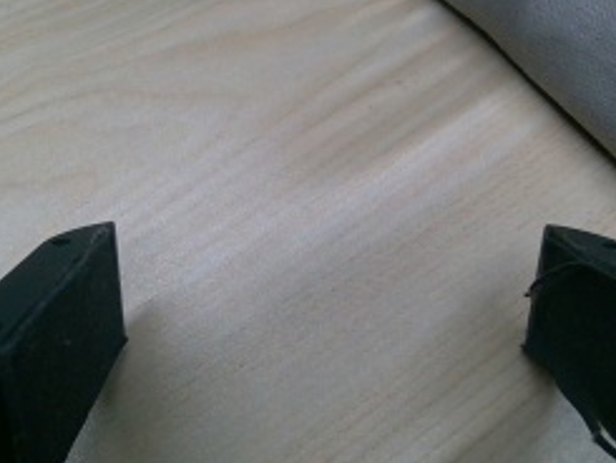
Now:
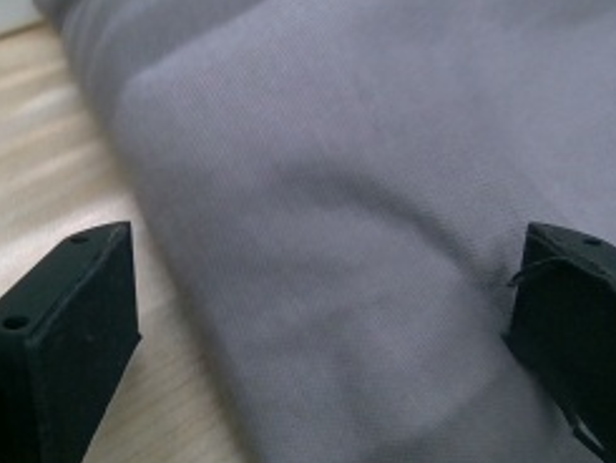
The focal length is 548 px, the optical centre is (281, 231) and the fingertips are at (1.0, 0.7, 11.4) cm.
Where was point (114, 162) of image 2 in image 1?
[498, 62]
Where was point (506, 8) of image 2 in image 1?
out of view
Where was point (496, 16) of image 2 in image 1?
out of view
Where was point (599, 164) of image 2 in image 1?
out of view
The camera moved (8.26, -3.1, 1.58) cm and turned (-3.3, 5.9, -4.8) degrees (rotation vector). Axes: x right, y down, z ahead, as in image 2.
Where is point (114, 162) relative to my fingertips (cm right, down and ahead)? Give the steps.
In image 1: (498, 62)
Lens distortion: small
Corrected for the turn = (498, 62) rotated by (3.3, -5.9, 4.8) degrees = (453, 50)
Parallax in x = 453 - 114 = 339 px
Pixels from centre = 453 - 281 = 172 px
Depth = (focal length * move right - pixels from centre * move ahead) / parallax = (548 * 8.26 - 172 * 1.58) / 339 = (4526.48 - 271.76) / 339 = 4254.72 / 339 = 12.6 cm
Right of the camera = (x - centre x) * depth / focal length = (114 - 281) * 12.6 / 548 = -3.8 cm
Down from the camera = (y - centre y) * depth / focal length = (162 - 231) * 12.6 / 548 = -1.6 cm
From the fingertips = (right, down, depth) - fingertips = (-3.8, -1.6, 12.6) - (1.0, 0.7, 11.4) = (-4.8, -2.3, 1.2) cm
Would the fingertips close on that exact spot? no
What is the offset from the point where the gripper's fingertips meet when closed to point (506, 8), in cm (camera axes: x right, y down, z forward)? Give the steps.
In image 1: out of view, so can't triangulate
Depth by eye: about 13.7 cm
Right of the camera = (x - centre x) * depth / focal length = (506 - 281) * 13.7 / 548 = 5.6 cm
Down from the camera = (y - centre y) * depth / focal length = (8 - 231) * 13.7 / 548 = -5.6 cm
From the fingertips = (right, down, depth) - fingertips = (5.6, -5.6, 13.7) - (1.0, 0.7, 11.4) = (4.6, -6.3, 2.3) cm
Would the fingertips close on that exact spot? no
